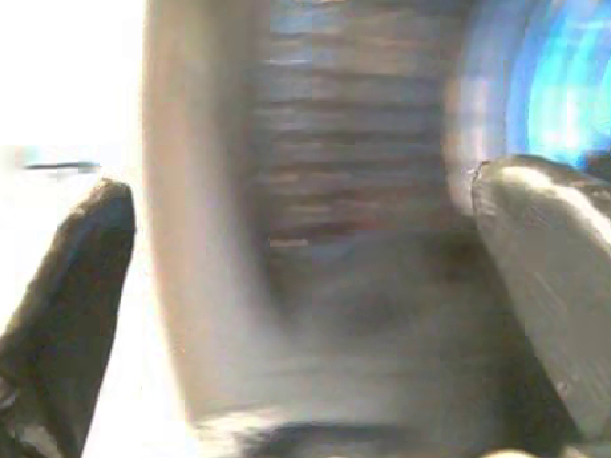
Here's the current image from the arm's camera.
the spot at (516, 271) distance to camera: 3.7 in.
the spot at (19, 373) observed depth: 2.3 in.
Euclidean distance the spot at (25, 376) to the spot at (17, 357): 0.1 in.
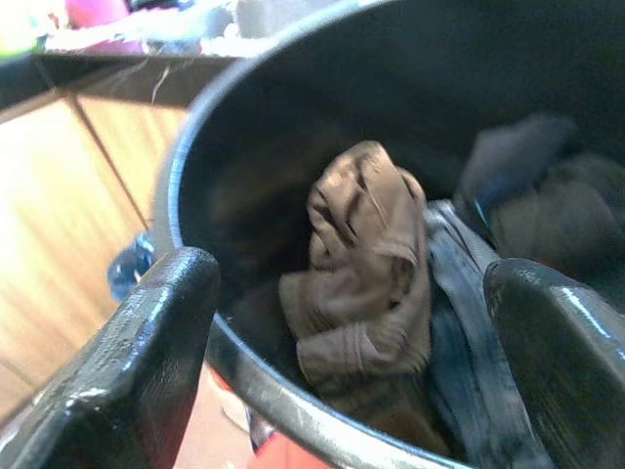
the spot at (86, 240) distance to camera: 39.8 in.
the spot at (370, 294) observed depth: 9.5 in.
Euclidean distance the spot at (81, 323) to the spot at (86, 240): 9.2 in.
